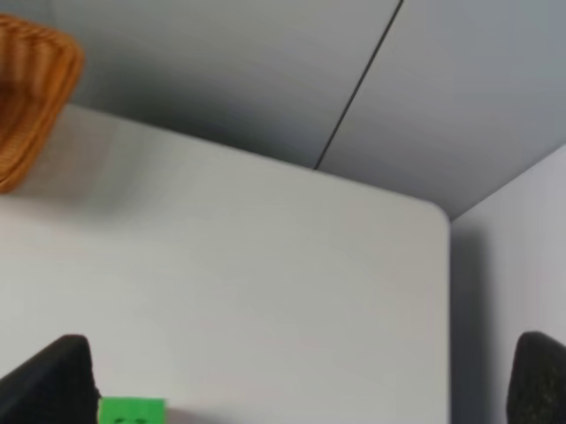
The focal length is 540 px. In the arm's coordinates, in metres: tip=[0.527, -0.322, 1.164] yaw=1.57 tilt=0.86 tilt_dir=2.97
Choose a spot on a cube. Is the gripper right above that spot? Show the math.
Cube: pixel (131, 412)
Spot straight below the gripper: below the image
Offset right in the image ≈ -0.047 m
Offset up in the image ≈ 0.022 m
Image right, in the arm's axes = (cos(yaw), sin(yaw)) = (cos(1.57), sin(1.57)) = (0.001, 1.000)
Image up, in the arm's axes = (-sin(yaw), cos(yaw)) = (-1.000, 0.001)
Move = offset right × image right + offset up × image up = -0.047 × (0.001, 1.000) + 0.022 × (-1.000, 0.001) = (-0.022, -0.047) m
New position = tip + move = (0.527, -0.322) + (-0.022, -0.047) = (0.505, -0.369) m
Length of the move = √((-0.022)² + (-0.047)²) = 0.052 m
Lined up (within 0.02 m)? 0.052 ≥ 0.02, so no
